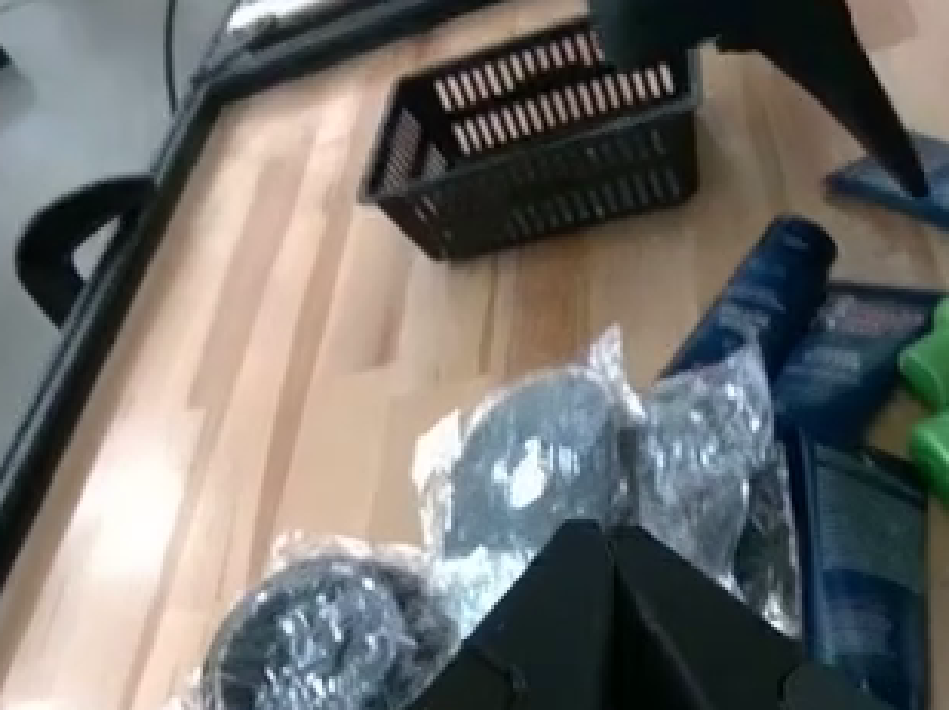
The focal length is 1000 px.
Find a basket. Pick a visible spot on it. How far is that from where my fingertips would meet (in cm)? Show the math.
Where the fingertips would meet: at (606, 589), depth ≈ 11.0 cm
Basket: at (600, 161), depth ≈ 41.8 cm
Forward = object depth − fingertip depth = 41.8 − 11.0 = 30.8 cm
Right of the fingertips ≈ 2.6 cm
Down from the fingertips ≈ -12.6 cm
Distance = √(forward² + right² + down²) = √(30.8² + 2.6² + (-12.6)²) = 33.4 cm
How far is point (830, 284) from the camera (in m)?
0.368
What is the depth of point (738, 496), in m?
0.281
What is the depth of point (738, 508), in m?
0.279
